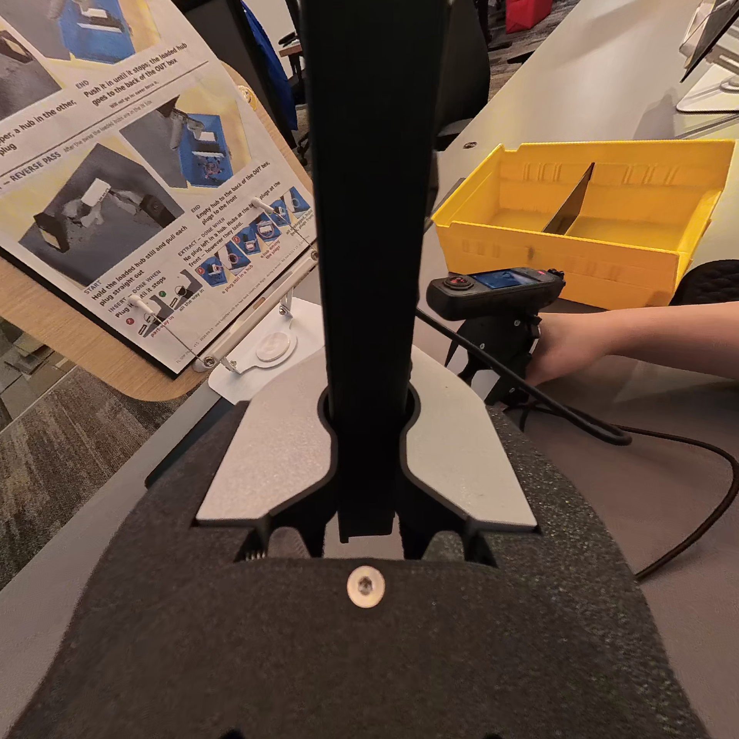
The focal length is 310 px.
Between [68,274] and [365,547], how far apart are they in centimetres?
38.5

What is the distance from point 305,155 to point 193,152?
3.364 metres

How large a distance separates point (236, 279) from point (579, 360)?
0.378 m

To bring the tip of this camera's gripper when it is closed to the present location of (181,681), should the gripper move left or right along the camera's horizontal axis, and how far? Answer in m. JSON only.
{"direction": "left", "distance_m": 0.023}

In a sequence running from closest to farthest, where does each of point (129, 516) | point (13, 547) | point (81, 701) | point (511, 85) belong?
point (81, 701) < point (129, 516) < point (511, 85) < point (13, 547)

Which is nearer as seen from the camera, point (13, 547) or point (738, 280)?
point (738, 280)

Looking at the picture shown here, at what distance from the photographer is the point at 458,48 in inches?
45.15

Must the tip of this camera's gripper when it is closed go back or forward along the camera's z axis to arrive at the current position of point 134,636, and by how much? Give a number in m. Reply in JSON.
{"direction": "back", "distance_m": 0.100}

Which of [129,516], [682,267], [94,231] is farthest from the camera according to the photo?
[682,267]

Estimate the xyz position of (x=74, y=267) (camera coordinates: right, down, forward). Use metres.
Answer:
(-0.270, -0.093, 0.283)

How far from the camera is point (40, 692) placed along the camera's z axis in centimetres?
4.2

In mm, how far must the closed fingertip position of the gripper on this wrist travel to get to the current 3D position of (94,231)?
317

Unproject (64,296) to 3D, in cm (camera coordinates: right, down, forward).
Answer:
(-27.6, -6.7, 28.1)

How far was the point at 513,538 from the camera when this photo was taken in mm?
60

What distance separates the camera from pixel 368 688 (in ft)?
0.130

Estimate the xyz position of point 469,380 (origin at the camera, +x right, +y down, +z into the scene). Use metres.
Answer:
(0.112, 0.012, 0.347)

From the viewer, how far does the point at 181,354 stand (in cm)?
33.9

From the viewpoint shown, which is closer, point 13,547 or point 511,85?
point 511,85

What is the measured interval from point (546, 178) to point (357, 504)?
600mm

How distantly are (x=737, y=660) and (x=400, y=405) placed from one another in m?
0.338

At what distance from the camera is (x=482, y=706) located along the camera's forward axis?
38 mm

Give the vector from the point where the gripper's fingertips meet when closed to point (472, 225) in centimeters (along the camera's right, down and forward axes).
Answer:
(13.8, -18.3, 26.8)

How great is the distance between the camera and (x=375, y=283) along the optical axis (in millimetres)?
64

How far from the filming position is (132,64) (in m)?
0.294

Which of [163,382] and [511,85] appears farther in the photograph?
[511,85]

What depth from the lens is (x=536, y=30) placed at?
10.431 ft

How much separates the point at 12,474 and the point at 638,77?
308.3cm
